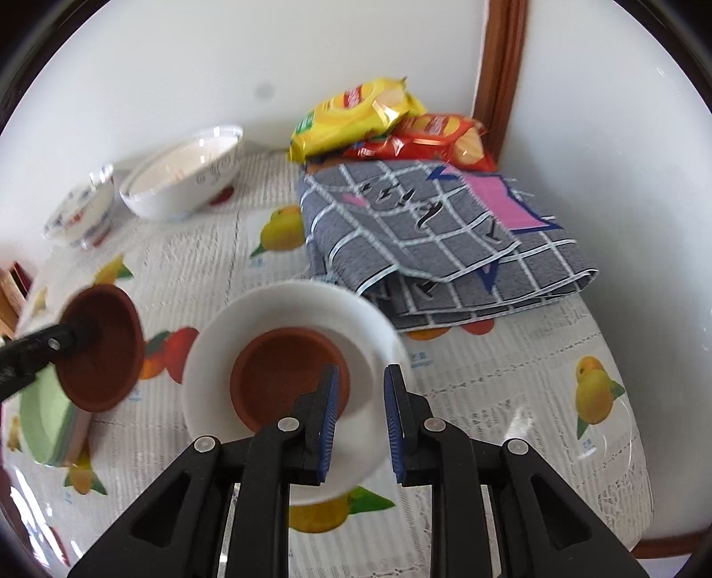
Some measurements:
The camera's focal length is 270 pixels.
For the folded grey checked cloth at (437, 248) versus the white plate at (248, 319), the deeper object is the folded grey checked cloth.
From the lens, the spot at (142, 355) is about 10 centimetres away.
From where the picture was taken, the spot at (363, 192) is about 25 centimetres away.
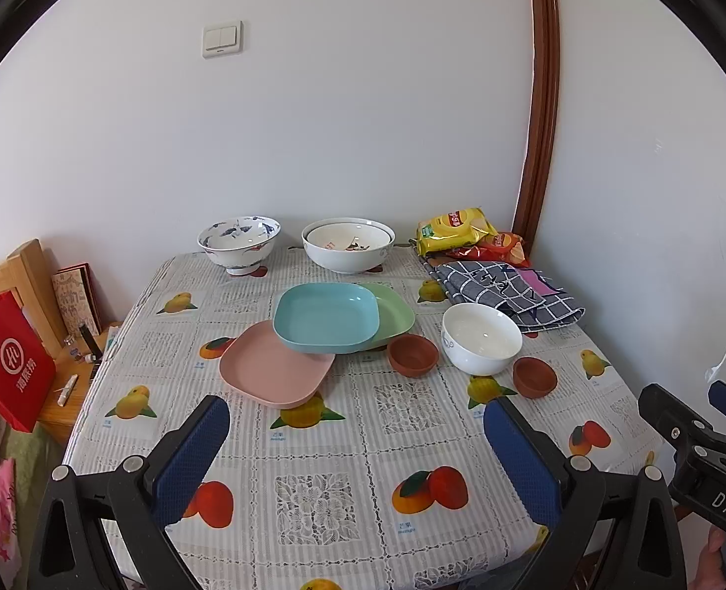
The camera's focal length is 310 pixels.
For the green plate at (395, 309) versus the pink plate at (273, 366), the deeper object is the green plate.
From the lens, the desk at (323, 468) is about 28 centimetres away.
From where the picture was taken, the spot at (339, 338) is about 40 centimetres away.
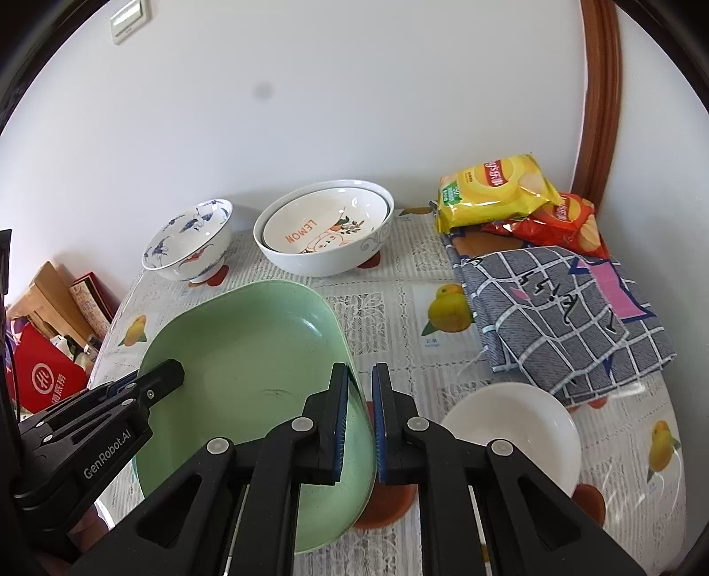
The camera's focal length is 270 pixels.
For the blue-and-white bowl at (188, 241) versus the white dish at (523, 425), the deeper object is the blue-and-white bowl.
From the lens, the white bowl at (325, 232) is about 41 centimetres away.
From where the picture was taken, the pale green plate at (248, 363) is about 15 centimetres away.
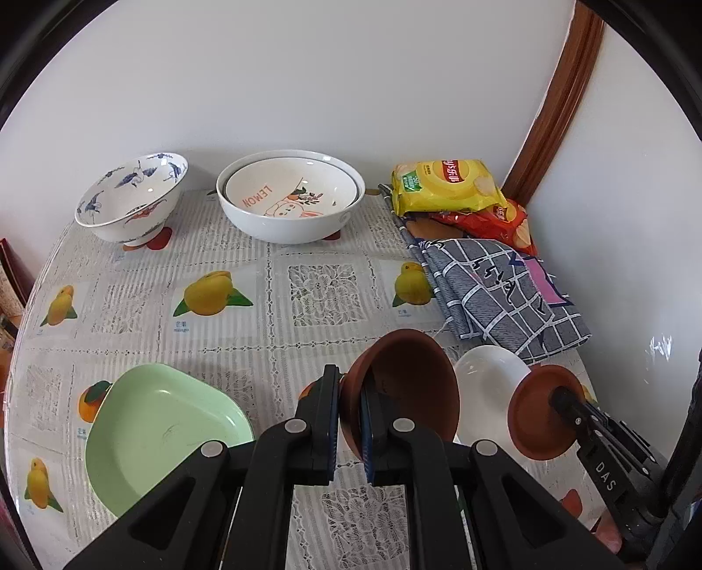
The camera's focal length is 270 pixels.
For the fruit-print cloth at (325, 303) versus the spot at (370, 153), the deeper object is the spot at (370, 153).
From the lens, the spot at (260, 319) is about 27 centimetres away.
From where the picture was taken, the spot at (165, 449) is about 16 centimetres away.
